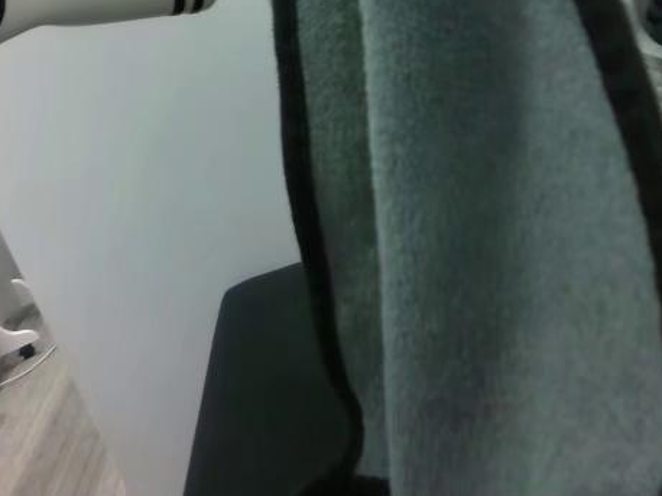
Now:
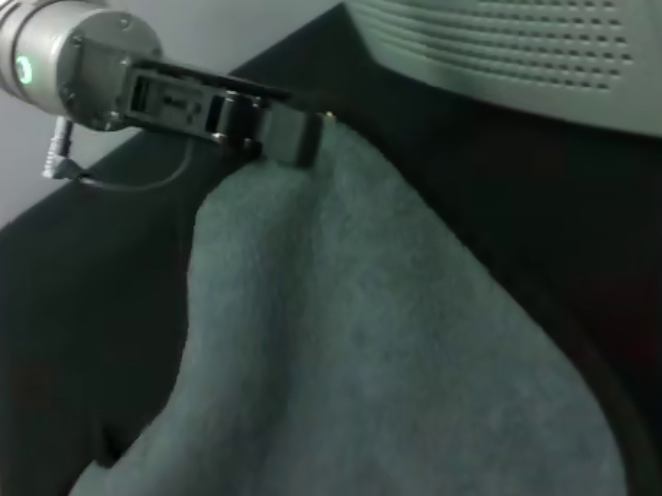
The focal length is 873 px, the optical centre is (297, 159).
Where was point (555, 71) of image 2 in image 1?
out of view
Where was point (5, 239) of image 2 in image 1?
[238, 294]
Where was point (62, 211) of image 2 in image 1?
[297, 286]
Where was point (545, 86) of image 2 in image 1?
out of view
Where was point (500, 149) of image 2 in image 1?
out of view
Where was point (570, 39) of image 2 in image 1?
out of view
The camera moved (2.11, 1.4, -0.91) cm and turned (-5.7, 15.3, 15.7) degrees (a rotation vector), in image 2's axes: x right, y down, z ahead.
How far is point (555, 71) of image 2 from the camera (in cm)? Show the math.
Match in image 1: out of view, so can't triangulate
Depth by eye ≈ 47.3 cm
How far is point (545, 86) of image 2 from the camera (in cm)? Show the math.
Match in image 1: out of view, so can't triangulate
Depth by eye ≈ 49.0 cm
